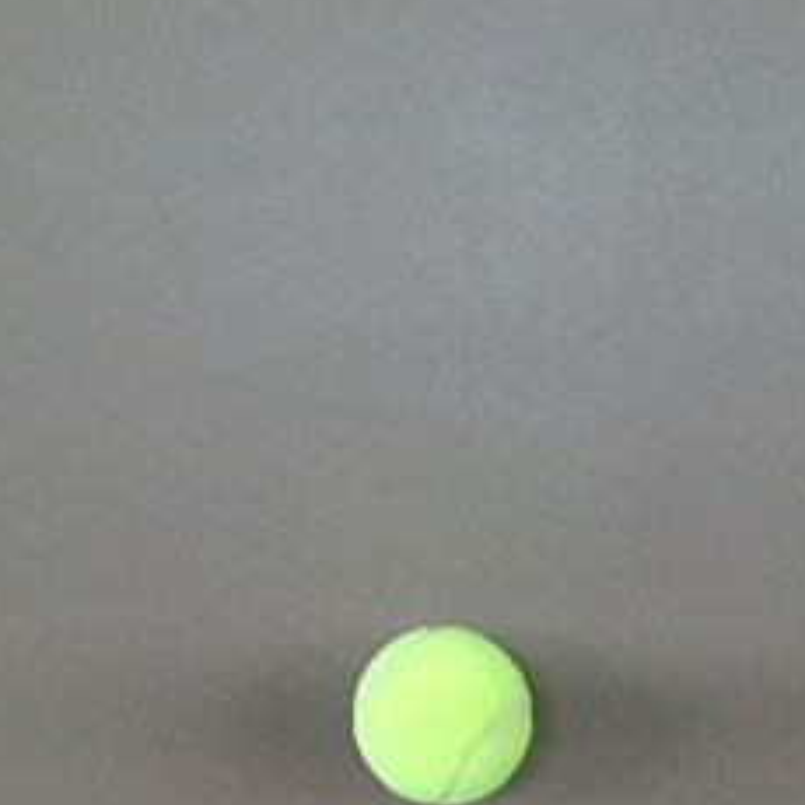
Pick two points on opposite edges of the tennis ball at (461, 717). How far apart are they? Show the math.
Real span ≈ 6.3 cm
Opposite edges: (355, 717), (530, 717)
Span in the image = 530 - 355 = 175 px
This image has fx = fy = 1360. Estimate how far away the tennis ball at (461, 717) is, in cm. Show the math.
Distance from the camera = focal length × real span / span in the image = 1360 × 6.3 / 175 = 49.0 cm
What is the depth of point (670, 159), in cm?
49.0
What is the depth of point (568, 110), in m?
0.49
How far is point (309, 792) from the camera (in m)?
0.54
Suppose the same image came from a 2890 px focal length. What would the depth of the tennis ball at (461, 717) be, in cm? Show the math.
Distance from the camera = focal length × real span / span in the image = 2890 × 6.3 / 175 = 104.0 cm
